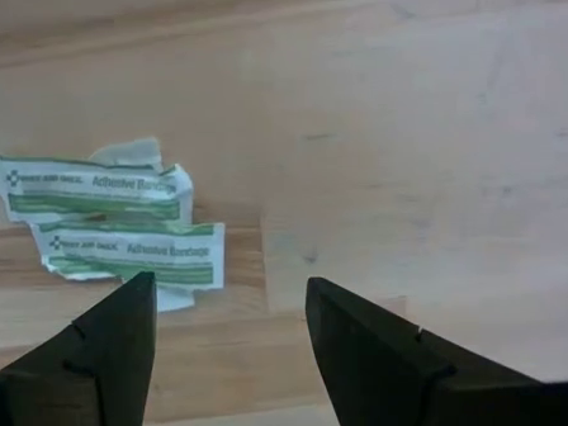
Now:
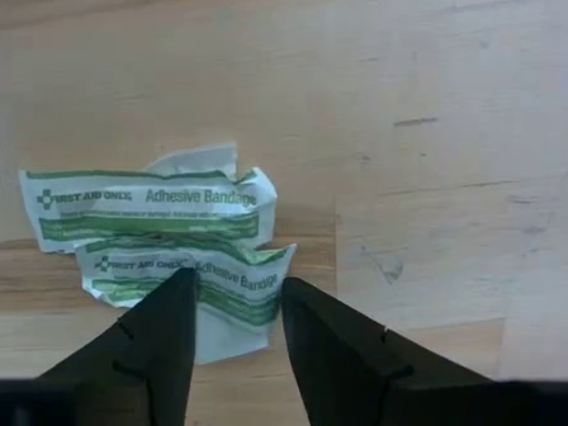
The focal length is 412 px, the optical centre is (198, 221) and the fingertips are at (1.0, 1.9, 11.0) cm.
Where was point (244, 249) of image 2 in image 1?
[169, 225]
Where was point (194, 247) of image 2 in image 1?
[128, 231]
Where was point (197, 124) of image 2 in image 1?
[131, 127]
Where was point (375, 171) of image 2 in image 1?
[286, 172]
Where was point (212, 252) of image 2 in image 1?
[143, 234]
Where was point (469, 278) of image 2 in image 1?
[373, 262]
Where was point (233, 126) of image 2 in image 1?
[161, 130]
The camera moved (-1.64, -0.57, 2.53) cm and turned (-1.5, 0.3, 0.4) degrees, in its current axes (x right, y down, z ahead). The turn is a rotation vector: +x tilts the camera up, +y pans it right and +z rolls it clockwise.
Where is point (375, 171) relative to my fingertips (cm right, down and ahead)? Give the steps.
Match in image 1: (286, 172)
Lens distortion: small
With the camera's turn undone = (286, 172) rotated by (1.5, -0.3, -0.4) degrees = (284, 160)
Shift in x = 284 − 375 = -91 px
Pixels from centre = 284 − 198 = 86 px
Depth = (focal length × move right − pixels from centre × move ahead) ÷ shift = (412 × (-1.64) − 86 × 2.53) ÷ (-91) = (-675.68 − 217.58) ÷ (-91) = -893.26 ÷ (-91) = 9.8 cm
Right of the camera = (x − centre x) × depth ÷ focal length = (375 − 198) × 9.8 ÷ 412 = 4.2 cm
Down from the camera = (y − centre y) × depth ÷ focal length = (171 − 221) × 9.8 ÷ 412 = -1.2 cm
From the fingertips = (right, down, depth) − fingertips = (4.2, -1.2, 9.8) − (1.0, 1.9, 11.0) = (3.2, -3.1, -1.2) cm
If I closed now, would that point be between the fingertips? no
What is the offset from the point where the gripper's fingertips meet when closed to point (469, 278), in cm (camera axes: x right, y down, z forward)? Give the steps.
Match in image 1: (373, 262)
Lens distortion: small
With the camera's turn undone = (373, 262) rotated by (1.5, -0.3, -0.4) degrees = (370, 250)
Shift in x = 370 − 469 = -99 px
Pixels from centre = 370 − 198 = 172 px
Depth = (focal length × move right − pixels from centre × move ahead) ÷ shift = (412 × (-1.64) − 172 × 2.53) ÷ (-99) = (-675.68 − 435.16) ÷ (-99) = -1110.84 ÷ (-99) = 11.2 cm
Right of the camera = (x − centre x) × depth ÷ focal length = (469 − 198) × 11.2 ÷ 412 = 7.4 cm
Down from the camera = (y − centre y) × depth ÷ focal length = (278 − 221) × 11.2 ÷ 412 = 1.5 cm
From the fingertips = (right, down, depth) − fingertips = (7.4, 1.5, 11.2) − (1.0, 1.9, 11.0) = (6.4, -0.4, 0.2) cm
If I closed now, would that point be between the fingertips? no
